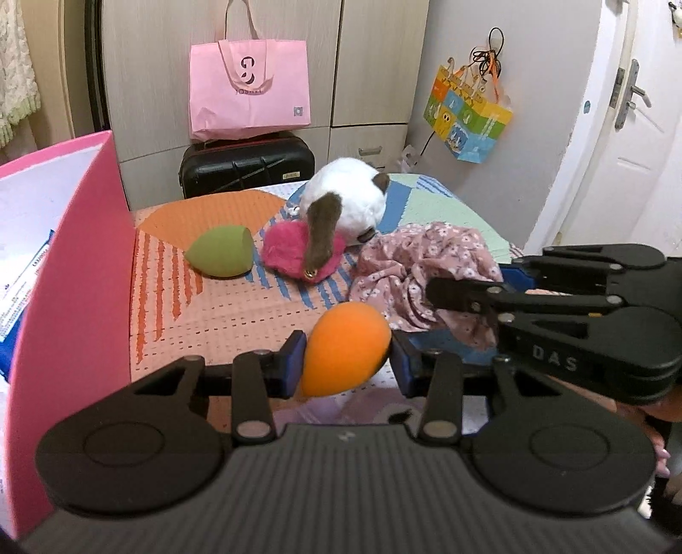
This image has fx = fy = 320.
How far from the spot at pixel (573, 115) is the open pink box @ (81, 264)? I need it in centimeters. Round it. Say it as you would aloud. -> eighty-nine centimetres
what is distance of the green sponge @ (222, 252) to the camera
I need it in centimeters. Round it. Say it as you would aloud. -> twenty-three centimetres
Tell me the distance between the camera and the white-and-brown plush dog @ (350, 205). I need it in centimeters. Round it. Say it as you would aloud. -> twenty-four centimetres
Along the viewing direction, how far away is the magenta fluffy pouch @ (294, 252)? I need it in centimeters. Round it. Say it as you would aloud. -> twenty-three centimetres
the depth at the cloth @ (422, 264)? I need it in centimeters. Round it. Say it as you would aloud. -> nineteen centimetres
